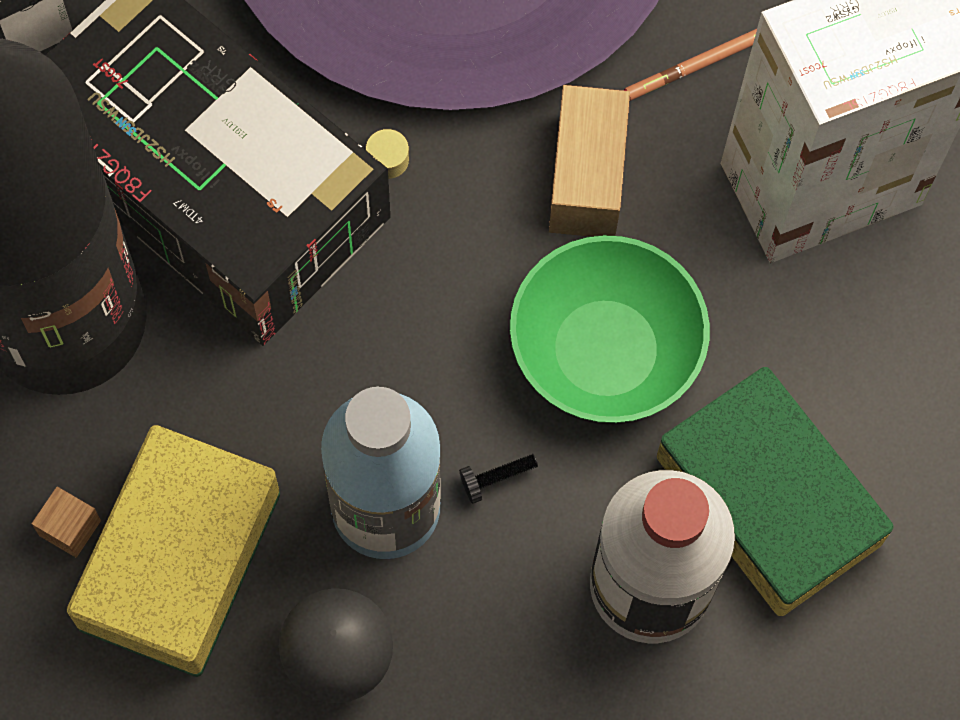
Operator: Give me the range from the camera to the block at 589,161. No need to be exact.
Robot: Approx. 1.2 m.
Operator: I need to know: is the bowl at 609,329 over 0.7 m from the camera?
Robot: Yes.
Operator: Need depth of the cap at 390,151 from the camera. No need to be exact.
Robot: Approx. 1.2 m.
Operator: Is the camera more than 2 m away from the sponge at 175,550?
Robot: No.
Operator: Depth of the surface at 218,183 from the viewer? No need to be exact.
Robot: Approx. 1.2 m.
